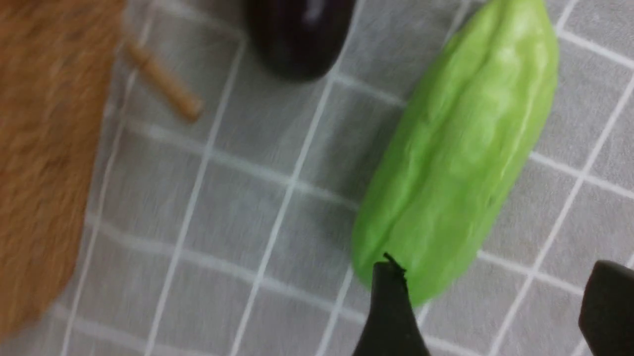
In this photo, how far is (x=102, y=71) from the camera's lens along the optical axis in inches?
6.91

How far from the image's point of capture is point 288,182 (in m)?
0.201

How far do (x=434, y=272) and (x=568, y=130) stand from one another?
8.5 cm

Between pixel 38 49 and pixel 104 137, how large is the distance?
0.064m

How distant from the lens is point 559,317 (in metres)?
0.207

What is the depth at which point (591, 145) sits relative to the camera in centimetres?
18.9

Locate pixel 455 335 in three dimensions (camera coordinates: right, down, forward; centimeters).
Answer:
(6.4, 7.2, 21.3)

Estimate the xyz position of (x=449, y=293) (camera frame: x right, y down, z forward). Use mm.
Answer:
(60, 51, 208)

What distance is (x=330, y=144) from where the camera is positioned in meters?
0.195

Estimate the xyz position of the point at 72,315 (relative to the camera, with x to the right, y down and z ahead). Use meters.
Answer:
(-0.122, 0.065, 0.223)

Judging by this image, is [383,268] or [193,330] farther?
[193,330]

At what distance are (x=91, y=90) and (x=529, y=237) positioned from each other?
191 mm

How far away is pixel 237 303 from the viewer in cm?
21.6

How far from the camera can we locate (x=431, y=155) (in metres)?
0.160

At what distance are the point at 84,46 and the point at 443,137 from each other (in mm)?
130

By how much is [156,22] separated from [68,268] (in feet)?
0.366

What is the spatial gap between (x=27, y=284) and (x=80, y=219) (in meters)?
0.033

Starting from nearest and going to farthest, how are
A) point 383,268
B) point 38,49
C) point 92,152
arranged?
point 383,268 → point 38,49 → point 92,152

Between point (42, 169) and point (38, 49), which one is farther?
point (42, 169)

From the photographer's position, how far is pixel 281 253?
209 millimetres

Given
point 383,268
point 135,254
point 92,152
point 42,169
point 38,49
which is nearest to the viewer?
point 383,268

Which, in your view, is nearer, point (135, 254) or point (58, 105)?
point (58, 105)

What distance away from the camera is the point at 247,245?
0.685 ft
